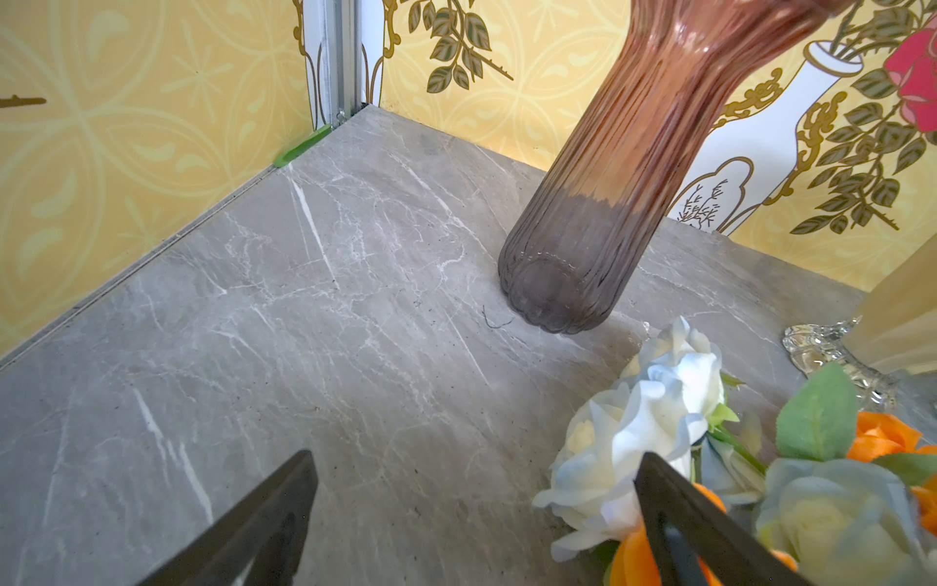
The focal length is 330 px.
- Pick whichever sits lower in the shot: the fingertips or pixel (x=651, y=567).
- pixel (x=651, y=567)
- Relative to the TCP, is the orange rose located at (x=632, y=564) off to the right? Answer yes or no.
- yes
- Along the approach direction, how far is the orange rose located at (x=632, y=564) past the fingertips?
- 5 mm
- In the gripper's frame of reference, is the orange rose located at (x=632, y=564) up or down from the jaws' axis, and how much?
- down by 62 mm
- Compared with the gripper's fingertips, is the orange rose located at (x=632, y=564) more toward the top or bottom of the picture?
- bottom
